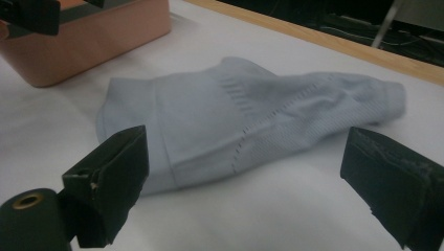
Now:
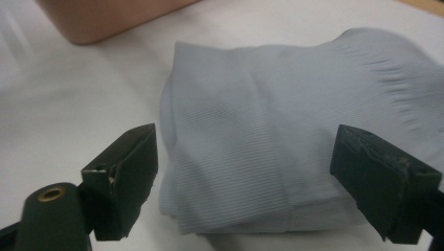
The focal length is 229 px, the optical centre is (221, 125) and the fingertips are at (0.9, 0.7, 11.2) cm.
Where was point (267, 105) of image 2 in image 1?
[162, 115]
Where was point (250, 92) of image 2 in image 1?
[152, 109]
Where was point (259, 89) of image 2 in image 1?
[158, 105]
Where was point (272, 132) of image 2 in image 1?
[164, 131]
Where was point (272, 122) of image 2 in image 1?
[165, 128]
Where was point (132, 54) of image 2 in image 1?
[84, 91]
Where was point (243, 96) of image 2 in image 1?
[147, 112]
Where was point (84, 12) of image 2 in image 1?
[44, 62]
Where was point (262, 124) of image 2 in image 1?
[158, 131]
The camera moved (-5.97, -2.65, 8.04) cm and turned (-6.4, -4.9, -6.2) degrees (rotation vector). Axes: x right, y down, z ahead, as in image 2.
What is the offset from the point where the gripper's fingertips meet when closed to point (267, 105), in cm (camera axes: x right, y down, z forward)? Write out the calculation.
Match in image 1: (162, 115)
Lens distortion: small
Corrected for the turn = (162, 115) rotated by (6.4, 4.9, 6.2) degrees = (185, 84)
Shift in x = 185 - 267 = -82 px
Pixels from centre = 185 - 221 = -36 px
Depth = (focal length * move right - pixels from centre * move ahead) / shift = (229 * (-5.97) - (-36) * 8.04) / (-82) = (-1367.13 - (-289.44)) / (-82) = -1077.69 / (-82) = 13.1 cm
Right of the camera = (x - centre x) * depth / focal length = (267 - 221) * 13.1 / 229 = 2.6 cm
Down from the camera = (y - centre y) * depth / focal length = (105 - 125) * 13.1 / 229 = -1.1 cm
Offset = (right, down, depth) - fingertips = (2.6, -1.1, 13.1) - (0.9, 0.7, 11.2) = (1.7, -1.8, 1.9) cm
Is that point where the fingertips would close? no
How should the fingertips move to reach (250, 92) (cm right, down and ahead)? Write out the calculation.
Match in image 1: (152, 109)
Lens distortion: small
Corrected for the turn = (152, 109) rotated by (6.4, 4.9, 6.2) degrees = (175, 77)
Shift in x = 175 - 250 = -75 px
Pixels from centre = 175 - 221 = -46 px
Depth = (focal length * move right - pixels from centre * move ahead) / shift = (229 * (-5.97) - (-46) * 8.04) / (-75) = (-1367.13 - (-369.84)) / (-75) = -997.29 / (-75) = 13.3 cm
Right of the camera = (x - centre x) * depth / focal length = (250 - 221) * 13.3 / 229 = 1.7 cm
Down from the camera = (y - centre y) * depth / focal length = (92 - 125) * 13.3 / 229 = -1.9 cm
Offset = (right, down, depth) - fingertips = (1.7, -1.9, 13.3) - (0.9, 0.7, 11.2) = (0.8, -2.6, 2.1) cm
Is that point where the fingertips would close? no
